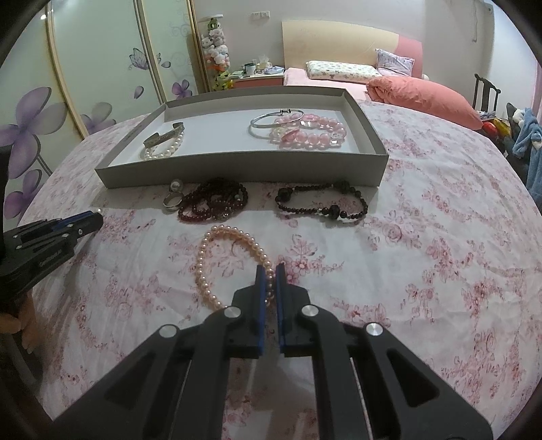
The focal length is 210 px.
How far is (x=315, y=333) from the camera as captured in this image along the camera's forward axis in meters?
0.062

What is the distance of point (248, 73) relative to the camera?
1.600 meters

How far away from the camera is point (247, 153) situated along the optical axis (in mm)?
159

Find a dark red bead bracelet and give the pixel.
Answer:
[213,201]

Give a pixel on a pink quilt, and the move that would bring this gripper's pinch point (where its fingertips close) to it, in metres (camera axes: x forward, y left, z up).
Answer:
(423, 95), offset (0.604, -0.828, 0.714)

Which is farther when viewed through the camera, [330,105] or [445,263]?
[330,105]

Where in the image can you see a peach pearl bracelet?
[217, 244]

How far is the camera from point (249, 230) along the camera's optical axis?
0.506 feet

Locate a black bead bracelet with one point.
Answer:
(322, 201)

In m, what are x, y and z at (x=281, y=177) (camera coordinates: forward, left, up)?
(0.177, -0.010, 0.037)

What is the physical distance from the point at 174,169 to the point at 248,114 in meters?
0.169

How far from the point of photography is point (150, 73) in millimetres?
1056

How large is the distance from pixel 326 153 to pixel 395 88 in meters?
1.096

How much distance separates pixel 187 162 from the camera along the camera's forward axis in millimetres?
172

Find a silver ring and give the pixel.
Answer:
(171, 201)

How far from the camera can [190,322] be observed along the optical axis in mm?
113

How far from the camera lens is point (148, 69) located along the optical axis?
3.331 feet

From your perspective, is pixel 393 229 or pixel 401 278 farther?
pixel 393 229

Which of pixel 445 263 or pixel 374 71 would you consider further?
pixel 374 71

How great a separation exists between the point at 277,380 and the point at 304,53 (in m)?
2.247

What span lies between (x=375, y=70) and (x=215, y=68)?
1539mm

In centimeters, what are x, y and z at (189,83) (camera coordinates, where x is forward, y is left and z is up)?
(156.8, 77.5, 131.3)
